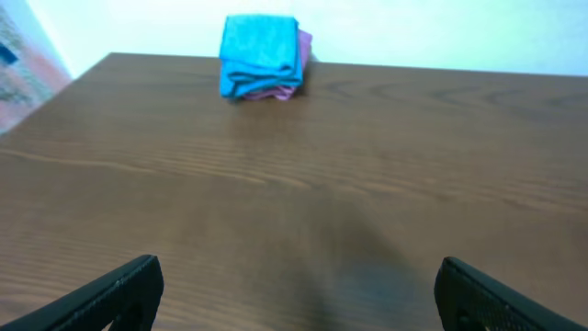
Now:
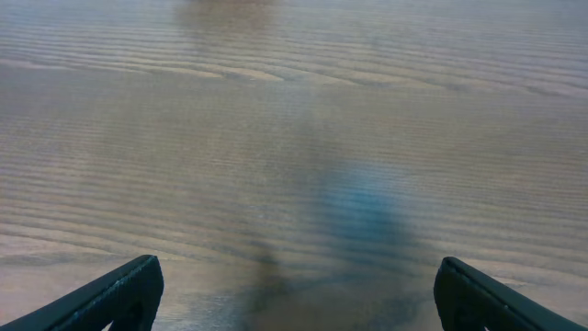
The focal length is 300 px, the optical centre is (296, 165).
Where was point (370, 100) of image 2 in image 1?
[379, 207]
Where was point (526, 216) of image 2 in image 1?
hidden
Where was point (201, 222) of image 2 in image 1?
[253, 302]
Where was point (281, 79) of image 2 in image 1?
[311, 186]
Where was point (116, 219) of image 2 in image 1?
[191, 295]
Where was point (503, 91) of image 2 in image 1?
[483, 202]
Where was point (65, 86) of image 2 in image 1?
[153, 186]
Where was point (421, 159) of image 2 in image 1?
[417, 258]
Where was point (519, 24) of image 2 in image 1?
[499, 142]
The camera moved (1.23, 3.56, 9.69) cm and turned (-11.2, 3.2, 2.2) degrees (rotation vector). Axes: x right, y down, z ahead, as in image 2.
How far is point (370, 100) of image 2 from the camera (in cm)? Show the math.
Same point in image 1: (379, 207)
Lens distortion: small
With the camera's turn undone = (379, 207) rotated by (11.2, -3.2, -2.2) degrees = (361, 145)
Disparity in y = 145 - 100 = 45 px
Pixels from centre = 145 - 165 = -20 px
Depth = (focal length * move down - pixels from centre * move ahead) / disparity = (300 * 3.56 - (-20) * 9.69) / 45 = (1068 - (-193.8)) / 45 = 1261.8 / 45 = 28.0 cm
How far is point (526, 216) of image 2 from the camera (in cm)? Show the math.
Same point in image 1: hidden, so can't triangulate
Depth by eye ≈ 21.6 cm
